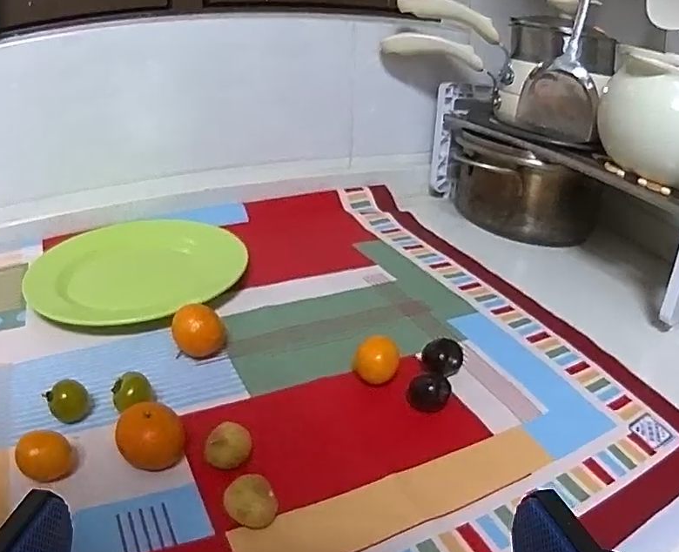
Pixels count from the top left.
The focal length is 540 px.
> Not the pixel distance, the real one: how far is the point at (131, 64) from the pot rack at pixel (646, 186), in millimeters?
Approximately 539 mm.
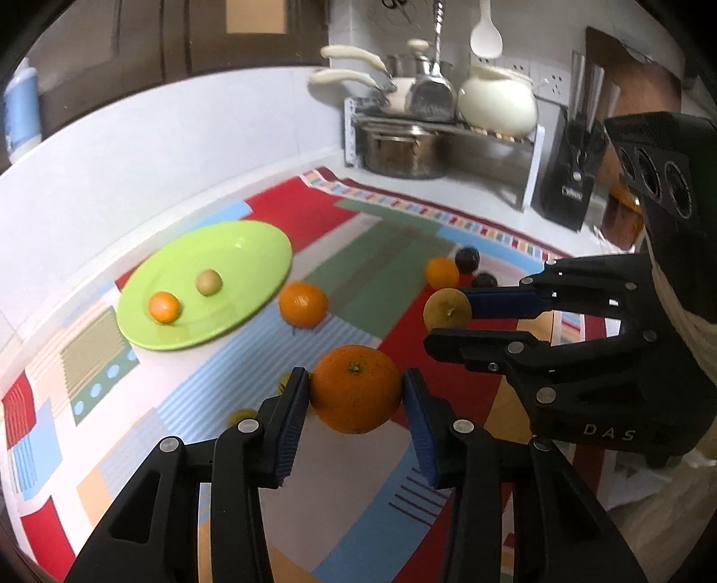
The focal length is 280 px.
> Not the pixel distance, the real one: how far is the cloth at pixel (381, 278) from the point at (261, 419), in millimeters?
Approximately 211 mm.
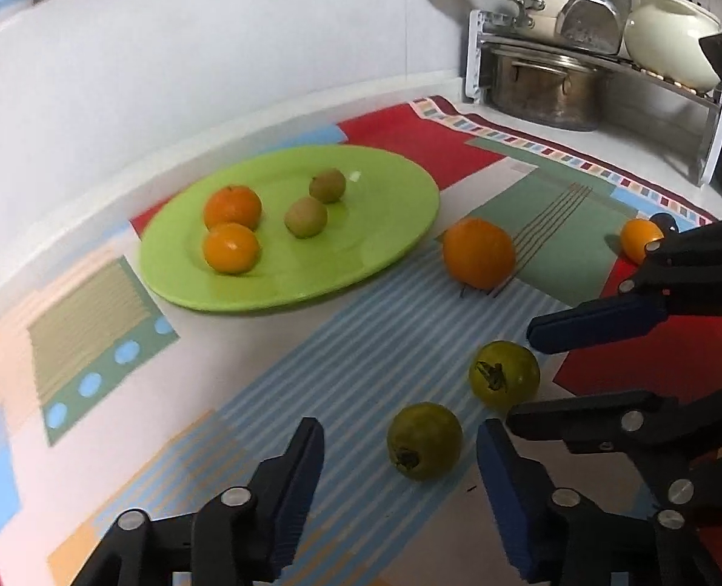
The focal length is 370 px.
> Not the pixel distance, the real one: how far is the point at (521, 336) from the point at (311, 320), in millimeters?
Approximately 106 mm.
